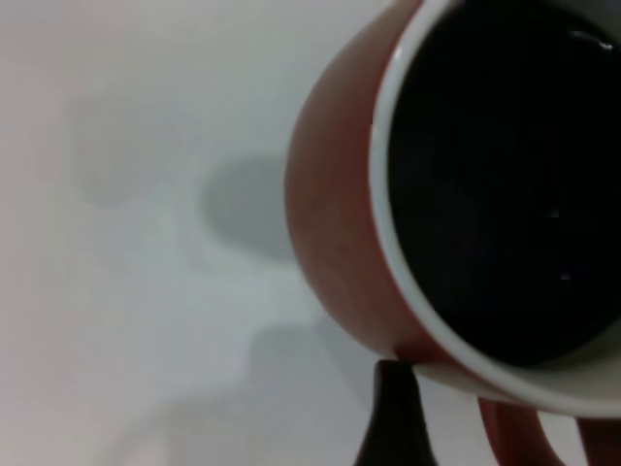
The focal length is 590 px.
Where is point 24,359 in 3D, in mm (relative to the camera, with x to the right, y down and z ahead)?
(-91, 39, 193)

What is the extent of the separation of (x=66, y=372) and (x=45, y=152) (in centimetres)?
7.2

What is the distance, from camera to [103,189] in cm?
19.6

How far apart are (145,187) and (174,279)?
0.032 m

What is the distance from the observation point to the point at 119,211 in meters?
0.197

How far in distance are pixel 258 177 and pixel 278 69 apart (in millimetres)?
38

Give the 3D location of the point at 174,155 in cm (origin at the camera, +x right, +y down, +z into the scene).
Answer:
(-4.4, -2.8, 19.9)

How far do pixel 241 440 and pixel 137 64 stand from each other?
132mm

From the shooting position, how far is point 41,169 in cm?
19.3

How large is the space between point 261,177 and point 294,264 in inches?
1.28

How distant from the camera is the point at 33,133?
0.192 metres

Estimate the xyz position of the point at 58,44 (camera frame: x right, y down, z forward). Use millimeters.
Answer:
(-80, -63, 193)

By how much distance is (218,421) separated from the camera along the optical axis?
0.667 feet

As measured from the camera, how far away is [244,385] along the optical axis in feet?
0.671

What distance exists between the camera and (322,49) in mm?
206

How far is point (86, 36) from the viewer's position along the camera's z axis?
194 mm

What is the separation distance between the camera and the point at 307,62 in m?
0.206
